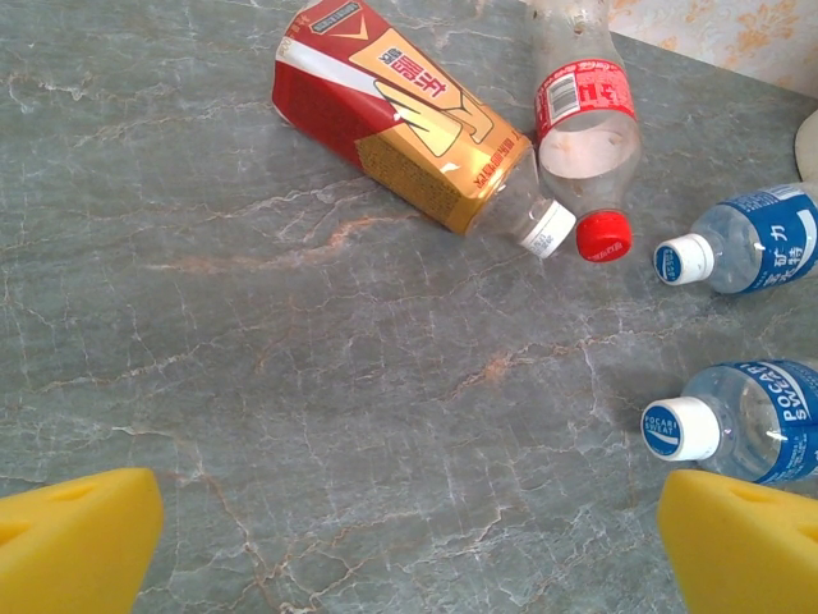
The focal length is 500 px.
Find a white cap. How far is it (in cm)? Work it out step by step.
Location: (680, 427)
Edges: (679, 398), (682, 459)
Apparent span = √((682 - 679)² + (459 - 398)²) = 61 px
Physical span ≈ 2.9 cm
Distance from the camera = focal length × physical span / apparent span = 500 × 2.9 / 61 = 23.8 cm
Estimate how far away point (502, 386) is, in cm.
27.1
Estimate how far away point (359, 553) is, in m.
0.218
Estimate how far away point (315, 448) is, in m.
0.231
